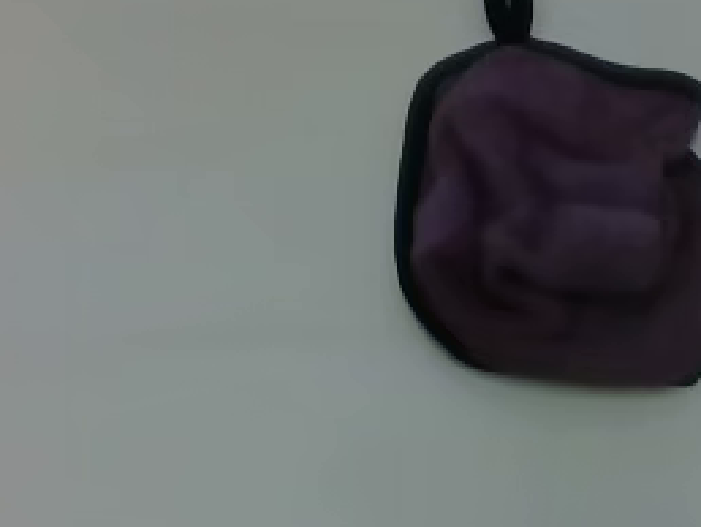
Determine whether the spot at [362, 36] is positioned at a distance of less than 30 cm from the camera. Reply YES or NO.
NO
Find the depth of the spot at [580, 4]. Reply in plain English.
Judging by eye, the spot at [580, 4] is 66.0 cm from the camera.
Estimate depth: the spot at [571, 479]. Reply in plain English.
The camera's distance to the spot at [571, 479] comes out to 53.2 cm.
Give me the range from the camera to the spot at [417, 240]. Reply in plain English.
Measured from the camera, the spot at [417, 240] is 56.7 cm away.
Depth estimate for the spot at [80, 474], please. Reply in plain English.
The camera's distance to the spot at [80, 474] comes out to 53.8 cm.
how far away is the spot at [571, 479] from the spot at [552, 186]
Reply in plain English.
A string stretched from the spot at [552, 186] to the spot at [571, 479] would measure 10.6 cm.
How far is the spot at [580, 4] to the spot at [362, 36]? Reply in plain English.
The real-world distance between the spot at [580, 4] and the spot at [362, 36] is approximately 8.7 cm.
